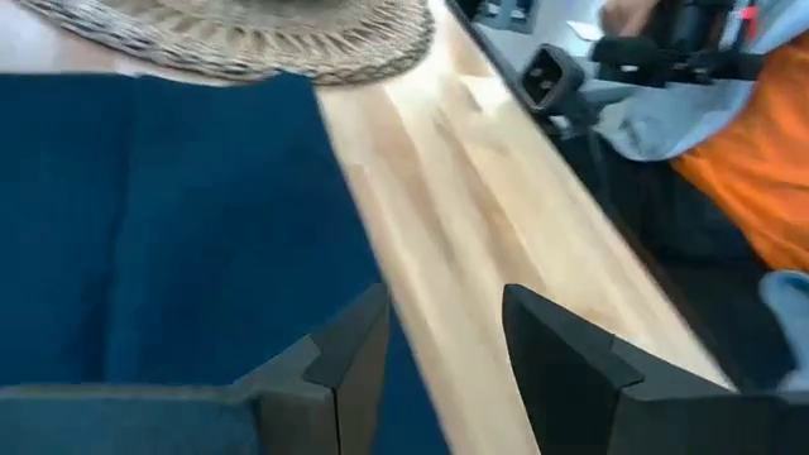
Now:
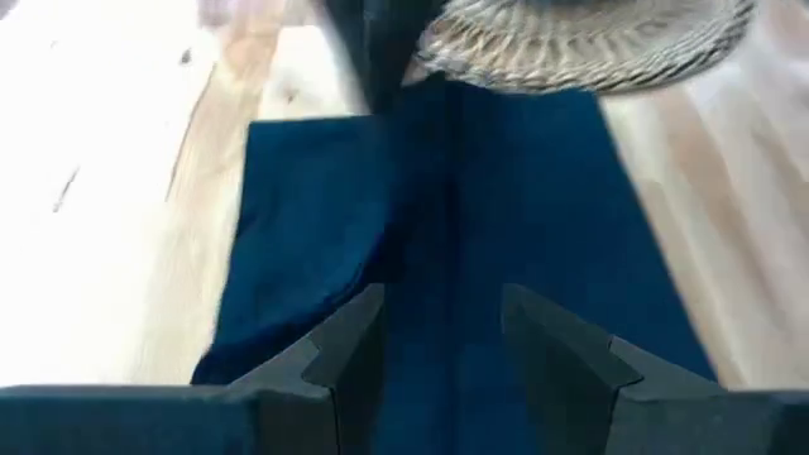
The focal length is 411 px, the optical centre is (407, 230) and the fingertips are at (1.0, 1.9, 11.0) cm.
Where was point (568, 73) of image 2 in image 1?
[274, 62]
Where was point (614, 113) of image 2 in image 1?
[323, 101]
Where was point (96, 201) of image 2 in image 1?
out of view
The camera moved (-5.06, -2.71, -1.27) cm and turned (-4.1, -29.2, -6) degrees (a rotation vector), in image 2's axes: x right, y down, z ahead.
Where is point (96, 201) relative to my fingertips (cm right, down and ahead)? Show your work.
Same point in image 1: out of view, so can't triangulate
Estimated depth ≈ 25.7 cm
Right of the camera ≈ -19.7 cm
Down from the camera ≈ -1.8 cm
Offset = (right, down, depth) - fingertips = (-19.7, -1.8, 25.7) - (1.0, 1.9, 11.0) = (-20.7, -3.7, 14.7) cm
Would the fingertips close on that exact spot? no
